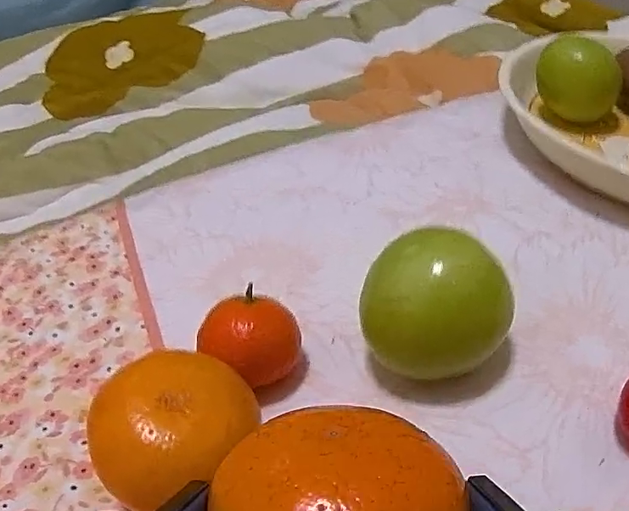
[request] How far does the point at [560, 145] sit from the point at [454, 160]? Give it in cm. Roughly is fine.
[reply] 7
[request] How distant is the point at [594, 89] from the point at [607, 420]? Give it in cm. Roughly is fine.
[reply] 21
[request] Estimate the camera's range to the point at [560, 145]. Give it in cm. Roughly is fine.
[reply] 29
[request] From this vantage point, how far off is the point at [594, 89]? Give it in cm. Roughly is fine.
[reply] 33
[request] Is the separation between the point at [36, 155] and the camera under 100 cm? (Y/N)
[reply] Y
[request] How far from the camera would you say the point at [507, 356] is? Give it in cm. Roughly is fine.
[reply] 24
[request] What is the depth value of the point at [527, 259]? Give it in cm. Roughly is fine.
[reply] 28
[request] Of the point at [607, 420] and the point at [454, 160], is the latter farther from the camera? (Y/N)
[reply] Y
